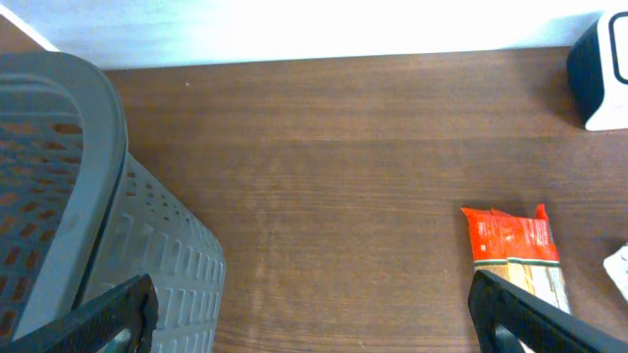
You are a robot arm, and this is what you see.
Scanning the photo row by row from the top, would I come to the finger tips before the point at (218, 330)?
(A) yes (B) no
A
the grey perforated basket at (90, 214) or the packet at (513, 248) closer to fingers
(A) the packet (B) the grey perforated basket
B
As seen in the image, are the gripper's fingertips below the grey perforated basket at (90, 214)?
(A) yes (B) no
A
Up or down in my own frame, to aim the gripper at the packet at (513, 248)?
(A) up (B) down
B
